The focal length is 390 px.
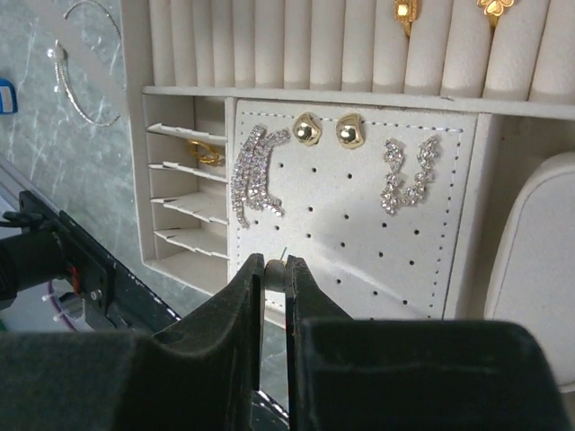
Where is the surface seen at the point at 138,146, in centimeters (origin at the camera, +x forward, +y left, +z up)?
(21.3, 8.1, 3.7)

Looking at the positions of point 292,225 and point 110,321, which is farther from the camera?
point 110,321

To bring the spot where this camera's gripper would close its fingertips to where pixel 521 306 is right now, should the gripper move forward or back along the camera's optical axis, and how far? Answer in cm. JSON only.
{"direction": "back", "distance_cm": 3.2}

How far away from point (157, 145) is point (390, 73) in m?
0.136

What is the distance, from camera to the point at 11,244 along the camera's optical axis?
422mm

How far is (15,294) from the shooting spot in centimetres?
41.8

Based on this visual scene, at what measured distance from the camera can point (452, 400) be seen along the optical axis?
0.030 metres

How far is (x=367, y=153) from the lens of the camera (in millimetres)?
146

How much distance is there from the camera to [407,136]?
0.446 ft

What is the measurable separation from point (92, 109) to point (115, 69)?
2.34 inches

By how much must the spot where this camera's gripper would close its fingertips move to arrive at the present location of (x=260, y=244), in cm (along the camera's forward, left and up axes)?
(3.5, 1.0, 0.4)

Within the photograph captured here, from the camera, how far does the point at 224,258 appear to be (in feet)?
0.666

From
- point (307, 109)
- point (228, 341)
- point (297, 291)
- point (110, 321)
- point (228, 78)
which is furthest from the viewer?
point (110, 321)

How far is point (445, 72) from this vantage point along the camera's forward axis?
12.9 cm

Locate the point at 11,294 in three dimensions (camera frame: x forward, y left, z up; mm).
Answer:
(412, 290, -84)

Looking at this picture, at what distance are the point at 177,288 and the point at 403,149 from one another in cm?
28.8

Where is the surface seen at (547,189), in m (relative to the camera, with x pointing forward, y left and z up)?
(0.106, -0.072, 0.007)

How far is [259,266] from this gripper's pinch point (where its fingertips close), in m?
0.021

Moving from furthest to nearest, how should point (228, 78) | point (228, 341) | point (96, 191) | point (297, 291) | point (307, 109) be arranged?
point (96, 191), point (228, 78), point (307, 109), point (297, 291), point (228, 341)

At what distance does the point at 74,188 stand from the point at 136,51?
0.968ft

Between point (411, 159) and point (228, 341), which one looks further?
point (411, 159)

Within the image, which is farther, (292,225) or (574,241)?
(292,225)

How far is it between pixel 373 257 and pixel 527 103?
74 millimetres

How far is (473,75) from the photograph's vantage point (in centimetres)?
12.4

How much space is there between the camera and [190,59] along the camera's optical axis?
0.640ft

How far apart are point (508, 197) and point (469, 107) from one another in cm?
4.8

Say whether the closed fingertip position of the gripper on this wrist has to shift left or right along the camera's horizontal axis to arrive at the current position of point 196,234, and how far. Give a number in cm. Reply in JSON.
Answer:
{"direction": "left", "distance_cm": 5.1}
